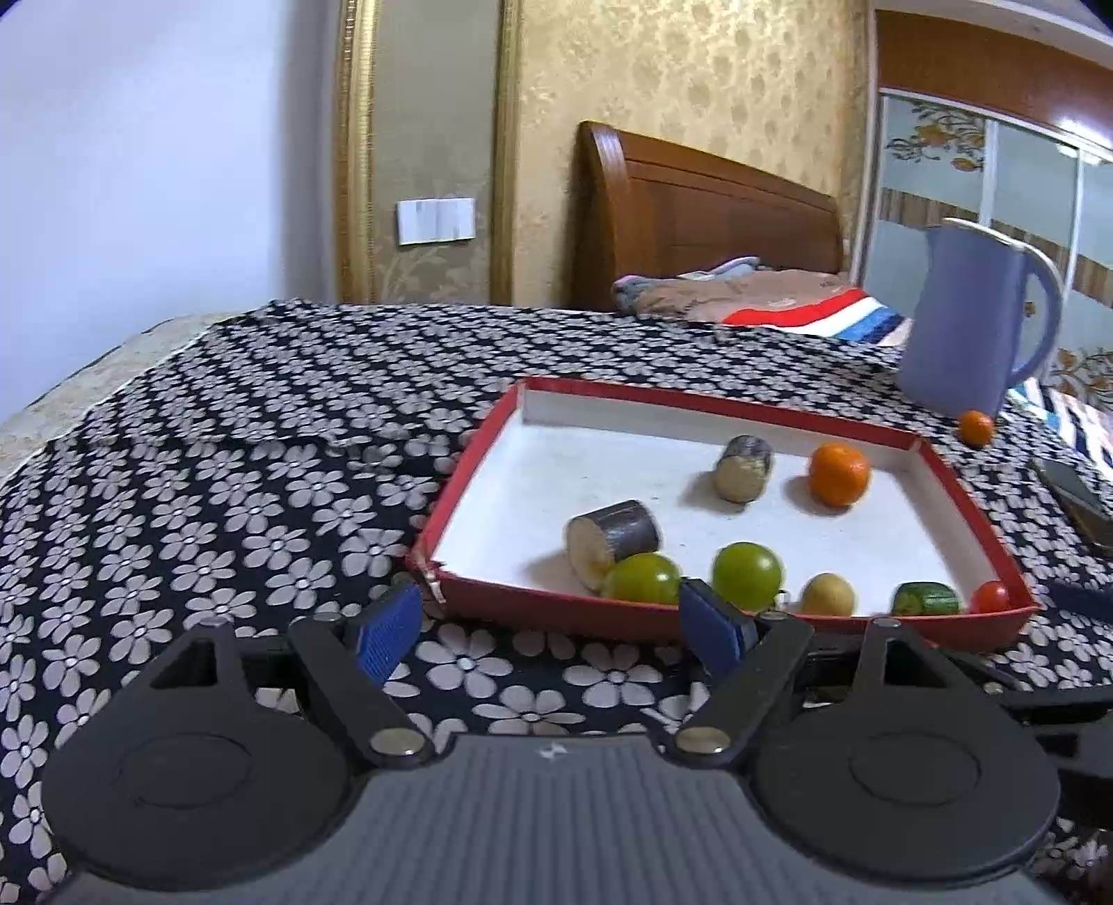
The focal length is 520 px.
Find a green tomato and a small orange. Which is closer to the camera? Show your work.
Green tomato: pixel (643, 576), depth ≈ 21.0 cm
Small orange: pixel (836, 469), depth ≈ 29.5 cm
Compare the depths: 21.0 < 29.5
Answer: green tomato
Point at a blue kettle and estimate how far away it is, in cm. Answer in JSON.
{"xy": [964, 340], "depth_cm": 44.9}
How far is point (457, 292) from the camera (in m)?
1.08
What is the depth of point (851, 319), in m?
1.50
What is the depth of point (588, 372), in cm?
48.2
